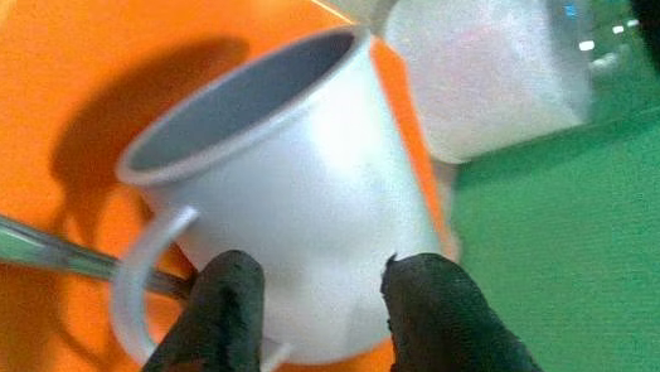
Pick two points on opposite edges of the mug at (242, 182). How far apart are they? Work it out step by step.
True size ≈ 9.4 cm
Opposite edges: (209, 84), (303, 362)
Apparent size = √((303 - 209)² + (362 - 84)²) = 293 px
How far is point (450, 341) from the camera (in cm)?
6.9
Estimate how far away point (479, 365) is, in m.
0.064
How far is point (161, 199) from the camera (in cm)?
12.7
